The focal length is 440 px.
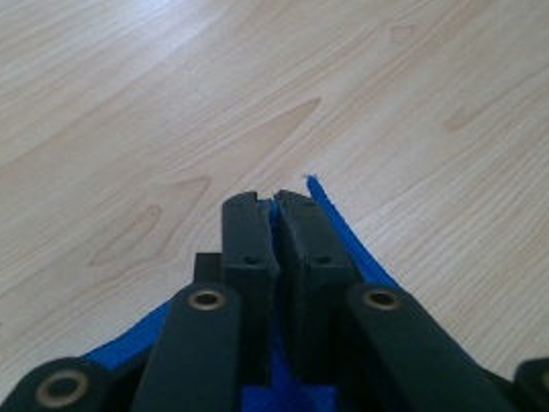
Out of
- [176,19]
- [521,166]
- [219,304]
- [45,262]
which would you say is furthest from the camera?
[176,19]

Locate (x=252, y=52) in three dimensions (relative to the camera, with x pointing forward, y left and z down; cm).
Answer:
(23.5, 1.3, -8.2)

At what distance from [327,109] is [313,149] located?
1.06 inches

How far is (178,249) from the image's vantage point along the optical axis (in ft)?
0.570

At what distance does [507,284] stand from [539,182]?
5.8cm

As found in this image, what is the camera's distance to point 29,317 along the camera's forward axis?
15.2 cm

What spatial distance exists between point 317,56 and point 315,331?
0.189 m

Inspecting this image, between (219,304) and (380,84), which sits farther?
(380,84)

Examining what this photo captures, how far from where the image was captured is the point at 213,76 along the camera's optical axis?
0.730 ft

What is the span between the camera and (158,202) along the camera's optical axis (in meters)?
0.183

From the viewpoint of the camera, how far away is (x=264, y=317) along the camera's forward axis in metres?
0.081

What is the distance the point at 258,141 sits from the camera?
0.206 m

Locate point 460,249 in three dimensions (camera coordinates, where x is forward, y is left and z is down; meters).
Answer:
(0.192, -0.075, 0.018)

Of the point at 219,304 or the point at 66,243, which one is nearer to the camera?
the point at 219,304

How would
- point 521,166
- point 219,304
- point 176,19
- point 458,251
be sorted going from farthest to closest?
point 176,19 > point 521,166 > point 458,251 > point 219,304

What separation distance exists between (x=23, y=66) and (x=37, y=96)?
0.93 inches

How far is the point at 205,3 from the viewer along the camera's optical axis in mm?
250

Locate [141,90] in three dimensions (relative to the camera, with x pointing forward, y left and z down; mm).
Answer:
(212, 66, -57)

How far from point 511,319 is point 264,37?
176mm

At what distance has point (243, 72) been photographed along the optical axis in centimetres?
22.6

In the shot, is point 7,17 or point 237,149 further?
point 7,17

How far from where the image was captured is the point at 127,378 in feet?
0.209
